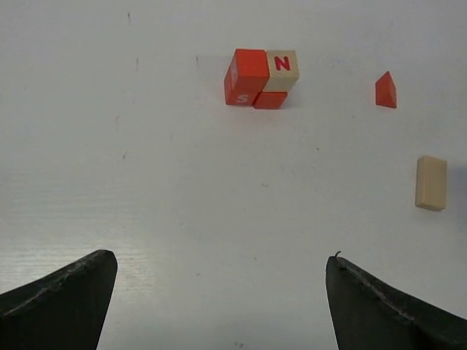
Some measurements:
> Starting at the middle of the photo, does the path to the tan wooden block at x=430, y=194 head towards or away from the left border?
away from
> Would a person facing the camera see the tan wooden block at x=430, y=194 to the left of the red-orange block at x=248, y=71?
yes
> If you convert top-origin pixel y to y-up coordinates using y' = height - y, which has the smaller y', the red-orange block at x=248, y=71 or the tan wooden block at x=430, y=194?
the tan wooden block
